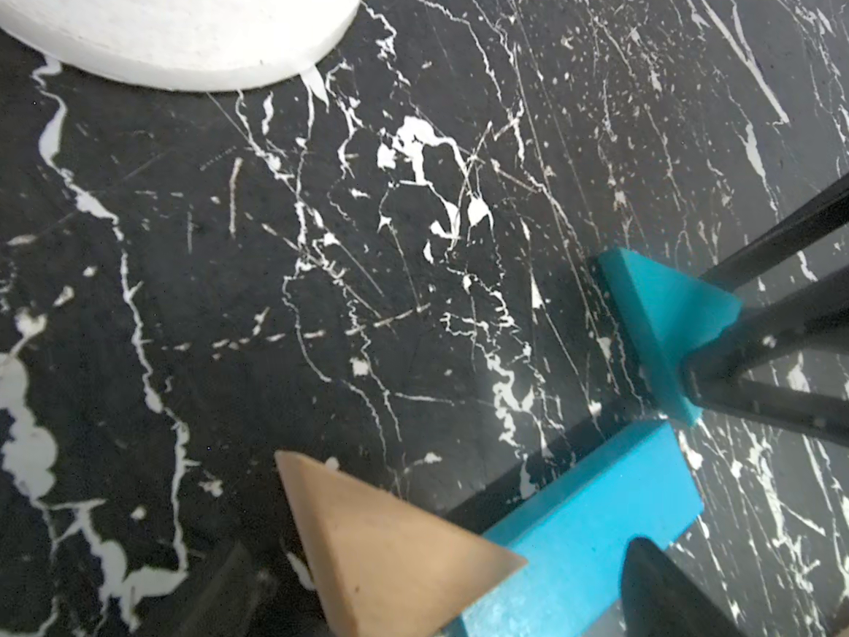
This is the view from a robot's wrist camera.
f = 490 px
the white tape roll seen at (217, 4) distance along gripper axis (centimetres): 8.4
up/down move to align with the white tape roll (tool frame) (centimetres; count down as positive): -9.2
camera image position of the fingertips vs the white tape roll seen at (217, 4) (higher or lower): lower
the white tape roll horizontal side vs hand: left
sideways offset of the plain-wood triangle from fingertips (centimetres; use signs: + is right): -0.7
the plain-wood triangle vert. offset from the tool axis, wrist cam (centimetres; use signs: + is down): 0.2
